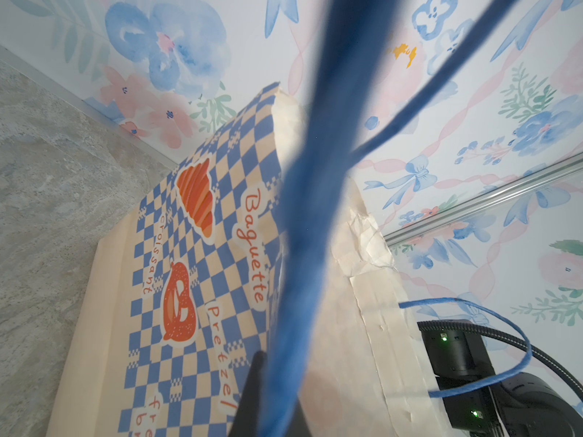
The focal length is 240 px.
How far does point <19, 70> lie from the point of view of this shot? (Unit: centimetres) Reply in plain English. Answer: The distance between the lens and point <19, 70> is 27 centimetres.
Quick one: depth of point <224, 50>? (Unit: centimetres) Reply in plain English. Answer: The depth at point <224, 50> is 35 centimetres.
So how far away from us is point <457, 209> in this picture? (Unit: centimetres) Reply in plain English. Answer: The depth of point <457, 209> is 81 centimetres.
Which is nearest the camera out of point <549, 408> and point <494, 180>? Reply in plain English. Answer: When point <549, 408> and point <494, 180> are compared by distance to the camera, the closer is point <549, 408>.
